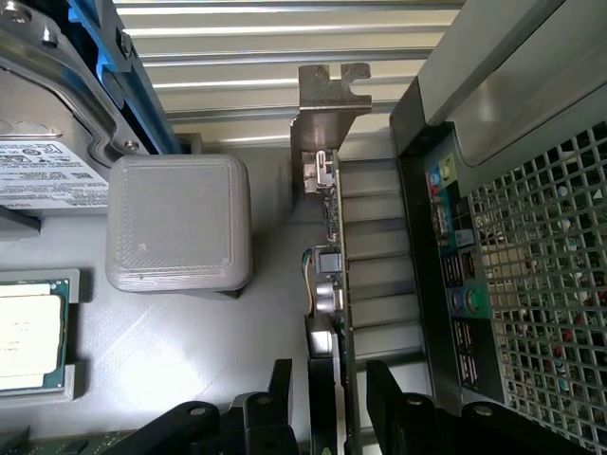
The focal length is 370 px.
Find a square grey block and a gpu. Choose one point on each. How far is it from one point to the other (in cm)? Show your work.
Square grey block: pixel (179, 222), depth ≈ 7.4 cm
Gpu: pixel (335, 256), depth ≈ 13.5 cm
Gap in the image plane ≈ 3.8 cm
Depth gap = 13.5 − 7.4 = 6.1 cm
Straight-line distance = √(gap in the image plane² + depth gap²) = √(3.8² + 6.1²) = 7.2 cm
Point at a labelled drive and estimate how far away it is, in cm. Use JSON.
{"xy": [46, 170], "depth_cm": 13.8}
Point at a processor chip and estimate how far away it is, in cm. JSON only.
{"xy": [28, 333], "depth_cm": 18.1}
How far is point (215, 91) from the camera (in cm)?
24.0
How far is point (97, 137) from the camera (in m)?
0.117
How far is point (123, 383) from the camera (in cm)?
19.4
